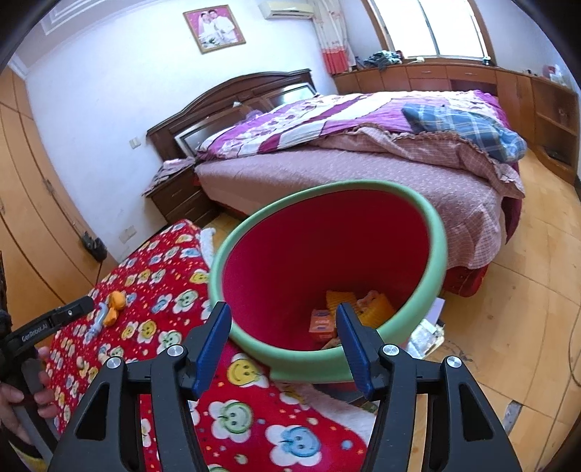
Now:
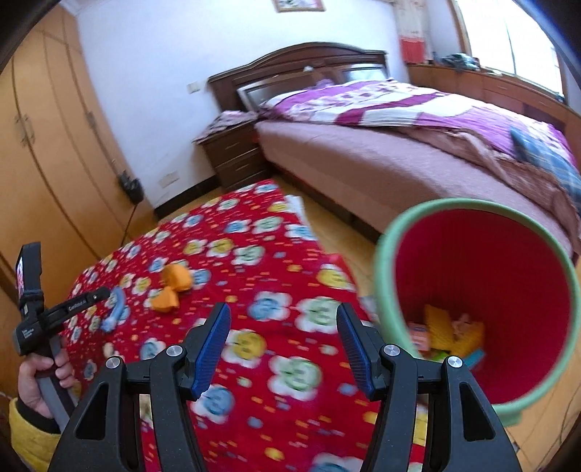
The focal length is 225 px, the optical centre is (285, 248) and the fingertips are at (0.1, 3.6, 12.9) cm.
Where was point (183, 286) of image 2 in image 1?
[119, 305]
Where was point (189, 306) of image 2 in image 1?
[124, 317]
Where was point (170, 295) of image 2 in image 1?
[113, 313]
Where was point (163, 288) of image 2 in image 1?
[109, 310]
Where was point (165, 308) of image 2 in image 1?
[110, 322]
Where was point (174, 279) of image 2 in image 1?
[114, 301]
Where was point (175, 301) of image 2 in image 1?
[115, 316]
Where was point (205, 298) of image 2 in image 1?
[132, 310]
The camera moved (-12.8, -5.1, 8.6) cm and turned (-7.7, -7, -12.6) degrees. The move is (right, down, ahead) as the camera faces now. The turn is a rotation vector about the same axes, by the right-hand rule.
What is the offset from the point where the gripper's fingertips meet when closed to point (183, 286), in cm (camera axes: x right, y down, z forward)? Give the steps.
Match in image 1: (119, 305)
Lens distortion: noticeable, but triangulation still works here
Corrected for the turn = (119, 305) rotated by (7.7, 7, 12.6) degrees = (156, 240)
Shift in y = 240 - 286 = -46 px
Pixels from centre = 240 - 248 = -8 px
Depth = (focal length * move down - pixels from centre * move ahead) / shift = (225 * (-5.1) - (-8) * 8.6) / (-46) = (-1147.5 - (-68.8)) / (-46) = -1078.7 / (-46) = 23.4 cm
Right of the camera ~ -11.6 cm
Down from the camera ~ 4.3 cm
Offset = (right, down, depth) - fingertips = (-11.6, 4.3, 23.4) - (0.1, 3.6, 12.9) = (-11.7, 0.7, 10.5) cm
Would closing now pinch that exact spot? no
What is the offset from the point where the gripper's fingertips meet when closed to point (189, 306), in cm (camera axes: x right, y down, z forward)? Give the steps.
Match in image 1: (124, 317)
Lens distortion: too large to triangulate
Depth by eye ~ 23.6 cm
Right of the camera ~ -11.0 cm
Down from the camera ~ 6.7 cm
Offset = (right, down, depth) - fingertips = (-11.0, 6.7, 23.6) - (0.1, 3.6, 12.9) = (-11.1, 3.1, 10.7) cm
Would closing now pinch that exact spot? no
